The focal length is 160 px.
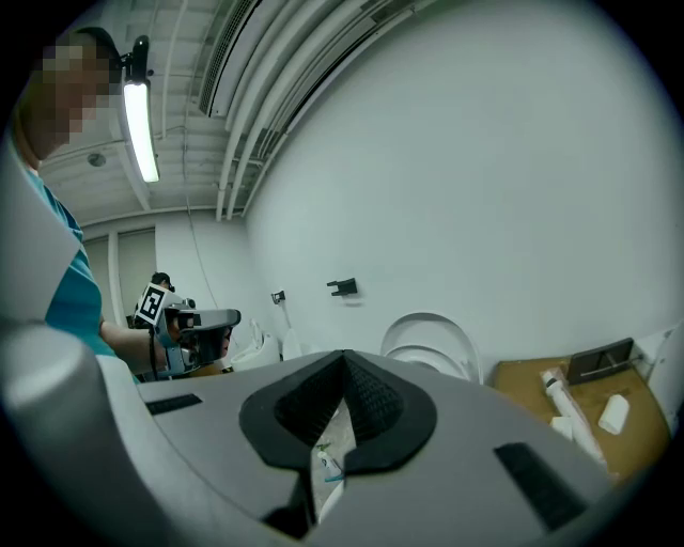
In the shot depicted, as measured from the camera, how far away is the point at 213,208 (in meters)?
2.21

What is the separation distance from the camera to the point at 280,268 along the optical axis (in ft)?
5.56

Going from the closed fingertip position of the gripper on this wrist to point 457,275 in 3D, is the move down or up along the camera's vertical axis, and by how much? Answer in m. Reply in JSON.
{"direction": "up", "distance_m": 0.037}

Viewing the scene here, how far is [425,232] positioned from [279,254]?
57.59 inches

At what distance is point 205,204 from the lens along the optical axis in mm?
1978

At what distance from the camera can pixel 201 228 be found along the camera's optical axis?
206.4cm

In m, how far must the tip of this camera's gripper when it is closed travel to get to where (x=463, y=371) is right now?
0.53

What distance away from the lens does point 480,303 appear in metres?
0.52

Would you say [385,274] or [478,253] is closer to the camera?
[478,253]

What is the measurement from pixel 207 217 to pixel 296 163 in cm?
208.3

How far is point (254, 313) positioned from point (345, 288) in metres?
2.06

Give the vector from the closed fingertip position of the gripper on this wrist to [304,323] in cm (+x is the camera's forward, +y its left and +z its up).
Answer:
(142.4, 39.0, -46.5)

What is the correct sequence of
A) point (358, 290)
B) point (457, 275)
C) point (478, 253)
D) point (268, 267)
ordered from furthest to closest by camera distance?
point (268, 267) → point (358, 290) → point (457, 275) → point (478, 253)

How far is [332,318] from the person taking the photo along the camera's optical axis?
119.1 centimetres

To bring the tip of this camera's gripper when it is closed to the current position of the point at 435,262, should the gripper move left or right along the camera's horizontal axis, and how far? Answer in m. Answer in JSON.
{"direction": "right", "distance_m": 0.395}

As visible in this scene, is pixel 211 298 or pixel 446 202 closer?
pixel 446 202

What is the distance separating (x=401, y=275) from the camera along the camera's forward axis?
2.475 ft

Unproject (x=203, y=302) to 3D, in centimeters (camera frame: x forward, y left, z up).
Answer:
(193.6, 209.9, -47.6)

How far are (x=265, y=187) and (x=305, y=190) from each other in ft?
2.96

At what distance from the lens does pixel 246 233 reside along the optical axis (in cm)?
252.5

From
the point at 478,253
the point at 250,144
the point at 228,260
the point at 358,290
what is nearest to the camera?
the point at 478,253

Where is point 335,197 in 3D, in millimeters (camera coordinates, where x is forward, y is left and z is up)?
(970, 58, 471)

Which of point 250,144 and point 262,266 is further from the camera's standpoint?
point 262,266

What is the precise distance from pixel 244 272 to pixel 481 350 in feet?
9.60

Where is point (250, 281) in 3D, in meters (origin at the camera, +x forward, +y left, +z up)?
(2.433, 1.539, -0.172)

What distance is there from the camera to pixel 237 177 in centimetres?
153.9

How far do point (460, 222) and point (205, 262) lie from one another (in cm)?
300.9
